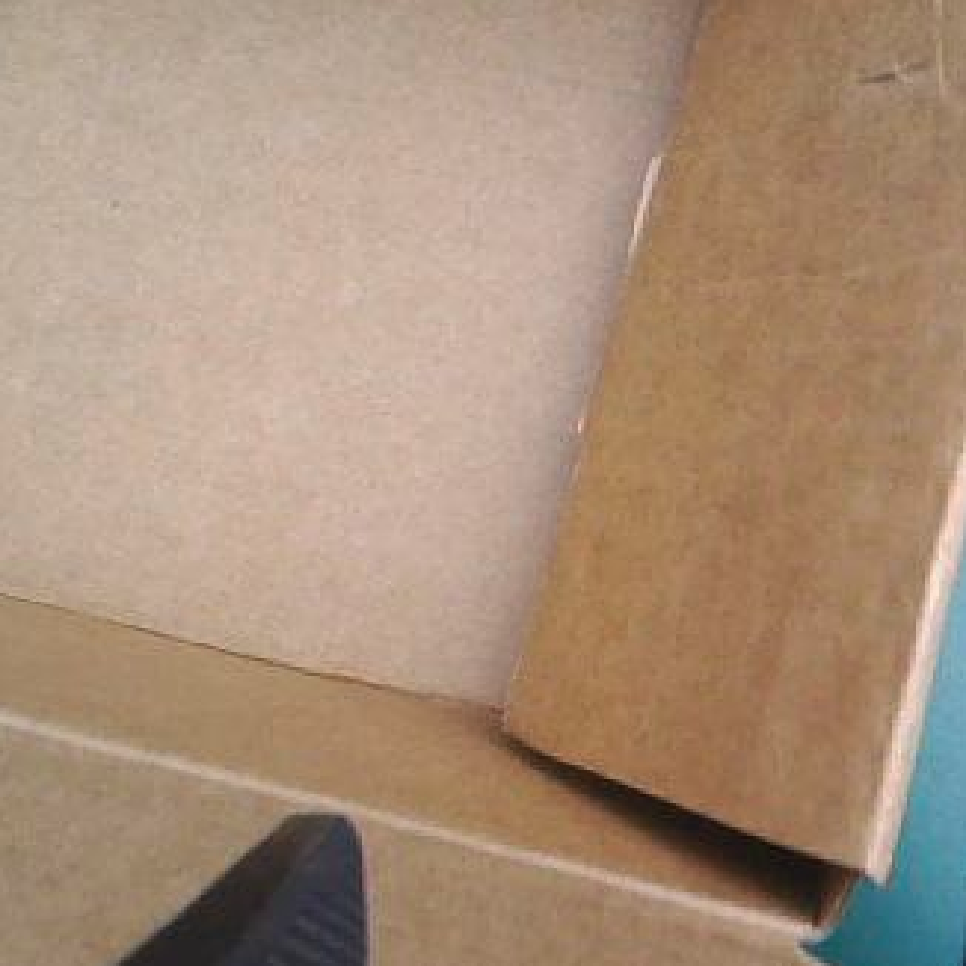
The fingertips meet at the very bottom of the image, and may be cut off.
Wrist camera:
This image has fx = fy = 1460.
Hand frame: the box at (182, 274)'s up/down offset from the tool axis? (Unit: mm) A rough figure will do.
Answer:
Up: 14 millimetres
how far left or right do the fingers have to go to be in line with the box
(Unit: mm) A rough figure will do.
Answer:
Left: 103 millimetres
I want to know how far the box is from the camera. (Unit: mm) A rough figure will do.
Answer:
~319 millimetres
